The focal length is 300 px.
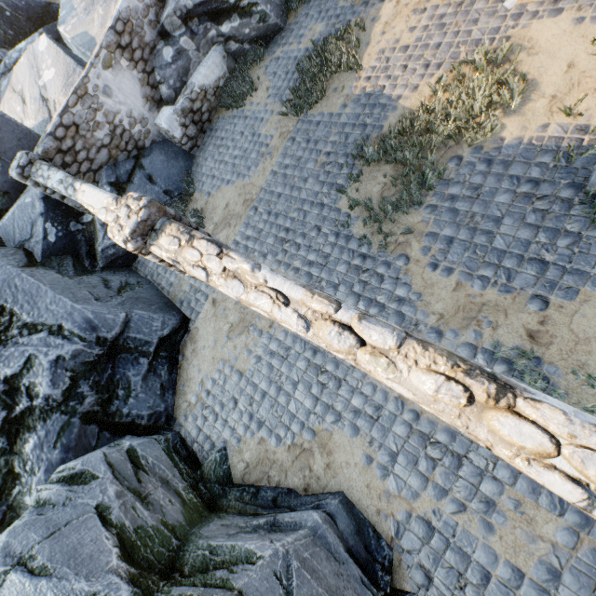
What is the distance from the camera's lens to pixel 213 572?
11.4ft

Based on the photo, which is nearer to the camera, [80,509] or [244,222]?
[80,509]

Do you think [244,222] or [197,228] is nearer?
[197,228]

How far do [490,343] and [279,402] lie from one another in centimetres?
365

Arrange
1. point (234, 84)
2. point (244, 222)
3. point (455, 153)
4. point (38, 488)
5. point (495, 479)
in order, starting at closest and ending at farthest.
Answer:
point (495, 479) → point (38, 488) → point (455, 153) → point (244, 222) → point (234, 84)

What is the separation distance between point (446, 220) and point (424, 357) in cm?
398

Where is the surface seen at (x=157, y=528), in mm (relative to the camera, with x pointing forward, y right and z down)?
(4137, -1946, 3199)

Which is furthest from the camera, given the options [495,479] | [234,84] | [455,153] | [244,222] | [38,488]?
[234,84]

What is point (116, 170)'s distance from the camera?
846 cm

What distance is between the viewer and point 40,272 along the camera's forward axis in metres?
6.52

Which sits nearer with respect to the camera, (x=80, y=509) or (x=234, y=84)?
(x=80, y=509)

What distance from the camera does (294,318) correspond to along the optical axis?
8.39 feet

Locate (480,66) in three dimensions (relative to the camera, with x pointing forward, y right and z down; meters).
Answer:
(5.46, 3.34, -4.24)

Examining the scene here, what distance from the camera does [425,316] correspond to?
4836 mm

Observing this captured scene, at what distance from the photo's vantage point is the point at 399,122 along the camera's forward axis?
599 cm

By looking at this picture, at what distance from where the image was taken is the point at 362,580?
381 centimetres

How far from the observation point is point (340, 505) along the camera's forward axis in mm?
4496

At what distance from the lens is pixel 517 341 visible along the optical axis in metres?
4.16

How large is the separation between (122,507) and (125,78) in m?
10.0

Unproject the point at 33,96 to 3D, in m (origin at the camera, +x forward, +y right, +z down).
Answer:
(10.11, -8.99, -6.84)

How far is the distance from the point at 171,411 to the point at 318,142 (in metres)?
7.12

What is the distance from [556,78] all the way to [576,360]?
180 inches

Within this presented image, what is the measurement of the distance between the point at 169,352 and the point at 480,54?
8864 millimetres
